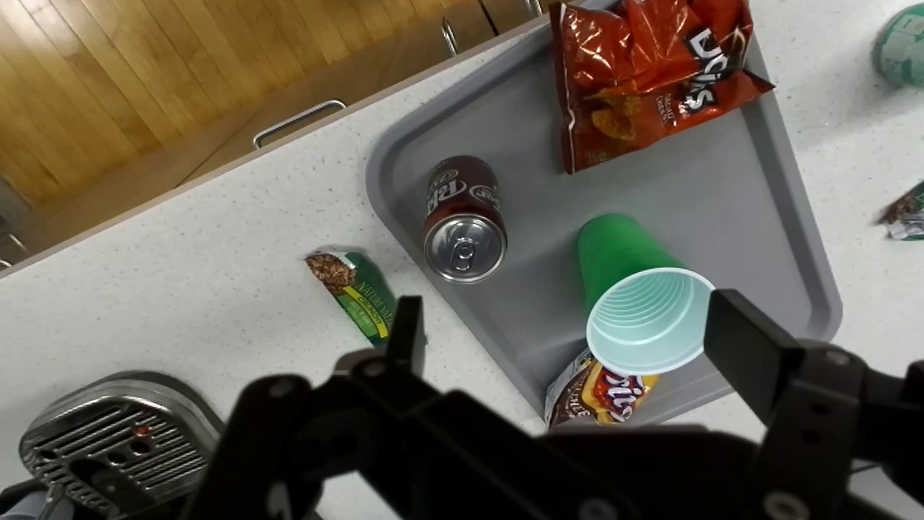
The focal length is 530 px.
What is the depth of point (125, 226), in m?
0.447
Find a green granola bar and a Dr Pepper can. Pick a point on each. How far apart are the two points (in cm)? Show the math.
Green granola bar: at (364, 295), depth ≈ 46.1 cm
Dr Pepper can: at (466, 216), depth ≈ 33.6 cm
Gap in the image plane ≈ 10.8 cm
Depth gap = 46.1 - 33.6 = 12.5 cm
Distance = √(gap in the image plane² + depth gap²) = √(10.8² + 12.5²) = 16.5 cm
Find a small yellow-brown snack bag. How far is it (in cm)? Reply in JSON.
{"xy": [613, 390], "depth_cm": 52.3}
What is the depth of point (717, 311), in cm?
15.4
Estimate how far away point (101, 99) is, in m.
1.231
